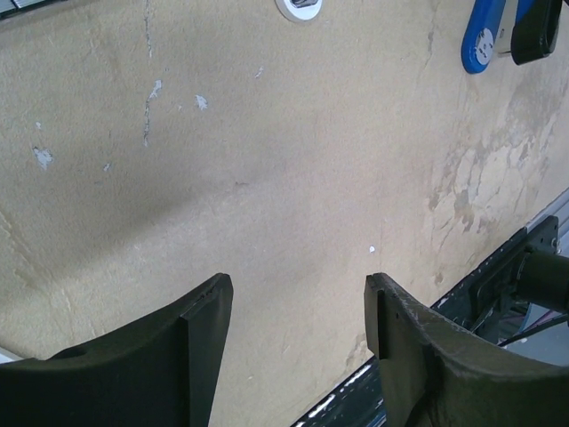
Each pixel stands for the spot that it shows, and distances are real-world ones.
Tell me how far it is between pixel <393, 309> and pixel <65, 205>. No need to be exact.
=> around 14cm
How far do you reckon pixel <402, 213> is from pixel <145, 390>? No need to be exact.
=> around 26cm
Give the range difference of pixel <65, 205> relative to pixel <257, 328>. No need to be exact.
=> around -7cm
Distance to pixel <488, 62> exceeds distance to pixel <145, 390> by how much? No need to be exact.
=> around 24cm
